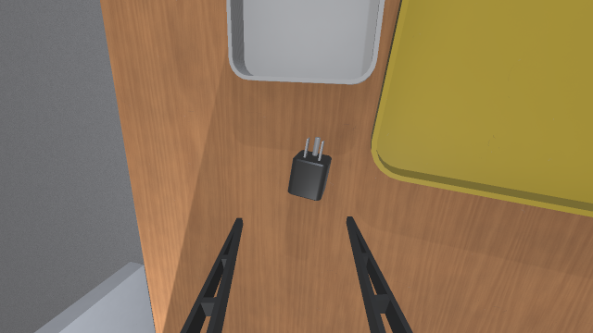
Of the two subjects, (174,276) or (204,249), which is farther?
(174,276)

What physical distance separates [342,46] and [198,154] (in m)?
0.178

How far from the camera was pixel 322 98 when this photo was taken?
0.716 feet

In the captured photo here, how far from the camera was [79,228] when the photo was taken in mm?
1827

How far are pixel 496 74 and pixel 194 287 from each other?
0.390 meters

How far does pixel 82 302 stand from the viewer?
1446mm

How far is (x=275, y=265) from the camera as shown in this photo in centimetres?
28.5

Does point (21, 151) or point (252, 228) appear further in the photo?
point (21, 151)

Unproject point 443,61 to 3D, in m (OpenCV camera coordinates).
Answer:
(0.109, -0.078, 0.186)

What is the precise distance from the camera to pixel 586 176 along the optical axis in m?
0.184

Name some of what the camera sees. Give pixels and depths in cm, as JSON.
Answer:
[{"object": "tray", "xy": [491, 100], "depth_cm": 18.5}, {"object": "charger", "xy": [309, 172], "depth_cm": 20.6}]

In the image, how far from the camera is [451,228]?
0.223m

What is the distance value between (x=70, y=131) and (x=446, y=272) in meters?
2.074

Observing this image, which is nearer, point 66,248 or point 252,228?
point 252,228

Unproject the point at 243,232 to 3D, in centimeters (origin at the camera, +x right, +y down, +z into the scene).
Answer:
(-6.1, 7.5, 28.4)

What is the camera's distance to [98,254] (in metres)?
1.858

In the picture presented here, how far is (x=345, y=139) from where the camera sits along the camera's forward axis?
0.224m

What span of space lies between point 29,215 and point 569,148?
2.893m
